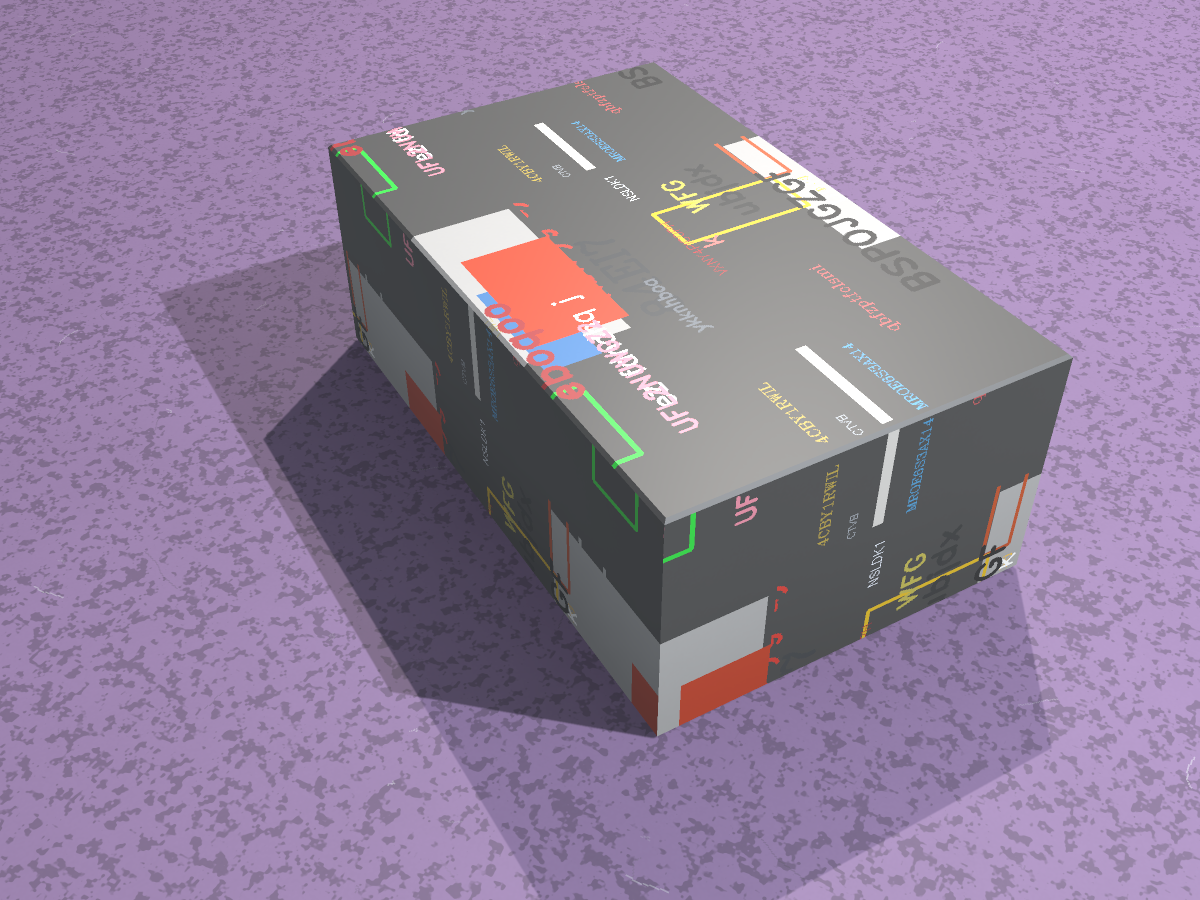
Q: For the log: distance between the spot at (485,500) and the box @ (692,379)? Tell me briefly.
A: ~8.1 cm
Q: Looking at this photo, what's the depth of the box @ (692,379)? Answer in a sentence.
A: It's 27.7 cm away.
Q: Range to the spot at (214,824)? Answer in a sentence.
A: It's roughly 27.0 cm from the lens.
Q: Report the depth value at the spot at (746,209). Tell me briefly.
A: Around 32.8 cm.
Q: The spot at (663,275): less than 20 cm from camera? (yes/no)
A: No
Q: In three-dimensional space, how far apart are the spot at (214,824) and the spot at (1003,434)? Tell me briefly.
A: Approximately 18.1 cm.
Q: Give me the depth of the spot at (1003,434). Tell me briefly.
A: About 28.6 cm from the camera.
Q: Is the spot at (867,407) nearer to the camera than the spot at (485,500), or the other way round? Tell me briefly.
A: The spot at (867,407).
